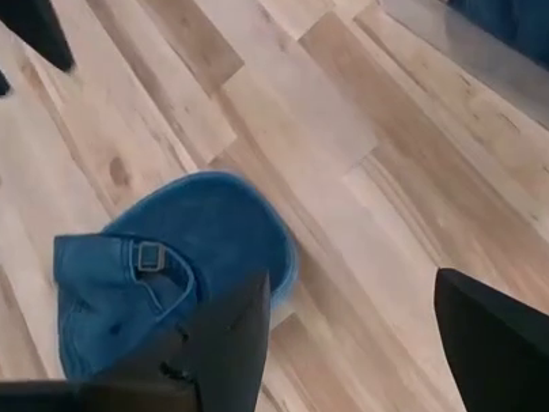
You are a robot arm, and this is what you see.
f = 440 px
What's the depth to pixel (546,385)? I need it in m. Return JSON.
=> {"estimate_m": 0.060}
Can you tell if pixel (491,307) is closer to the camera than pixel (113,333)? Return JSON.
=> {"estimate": true}
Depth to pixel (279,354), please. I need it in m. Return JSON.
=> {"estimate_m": 0.318}
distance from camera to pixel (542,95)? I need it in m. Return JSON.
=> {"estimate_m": 0.277}
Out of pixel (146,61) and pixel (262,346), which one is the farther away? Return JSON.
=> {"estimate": "pixel (146,61)"}
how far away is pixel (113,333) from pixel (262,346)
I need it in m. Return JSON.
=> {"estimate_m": 0.293}
